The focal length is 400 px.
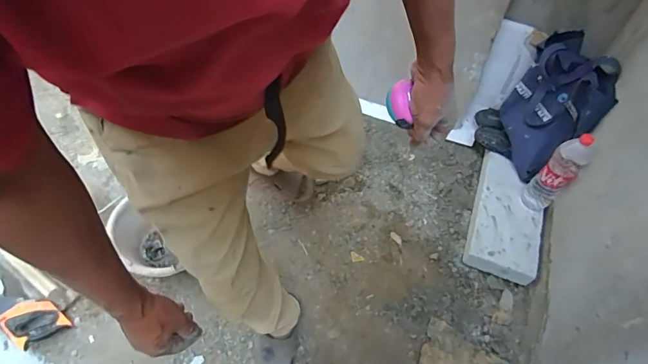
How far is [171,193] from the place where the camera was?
0.571m

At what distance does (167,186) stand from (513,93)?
1.141 meters

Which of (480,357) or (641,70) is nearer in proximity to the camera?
(641,70)

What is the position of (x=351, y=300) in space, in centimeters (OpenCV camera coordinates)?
(7.7, 33.5, 114.3)

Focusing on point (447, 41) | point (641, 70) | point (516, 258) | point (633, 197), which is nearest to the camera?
point (447, 41)

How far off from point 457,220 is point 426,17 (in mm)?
937

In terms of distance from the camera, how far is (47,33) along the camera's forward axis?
0.212 meters

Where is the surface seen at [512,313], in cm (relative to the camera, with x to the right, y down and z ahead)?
(54.3, 38.0, 116.4)

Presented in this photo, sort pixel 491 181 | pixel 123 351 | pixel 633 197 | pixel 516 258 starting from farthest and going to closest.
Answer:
pixel 491 181
pixel 516 258
pixel 123 351
pixel 633 197

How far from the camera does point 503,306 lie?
117.6cm

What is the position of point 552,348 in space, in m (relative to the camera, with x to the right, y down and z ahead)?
(0.511, 0.371, 0.900)

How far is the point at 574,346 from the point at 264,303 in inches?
25.26

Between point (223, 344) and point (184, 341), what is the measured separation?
0.516 meters

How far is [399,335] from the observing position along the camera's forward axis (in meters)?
1.093

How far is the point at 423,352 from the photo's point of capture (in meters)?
1.067

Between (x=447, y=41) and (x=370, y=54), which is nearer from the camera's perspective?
(x=447, y=41)

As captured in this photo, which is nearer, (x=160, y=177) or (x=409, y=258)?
(x=160, y=177)

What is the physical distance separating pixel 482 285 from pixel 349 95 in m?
0.792

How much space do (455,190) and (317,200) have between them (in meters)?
0.469

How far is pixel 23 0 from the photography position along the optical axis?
193 mm

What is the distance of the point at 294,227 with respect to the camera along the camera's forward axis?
126.8 cm

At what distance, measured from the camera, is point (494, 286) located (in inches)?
47.81

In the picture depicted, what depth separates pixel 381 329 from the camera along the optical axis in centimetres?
110.5
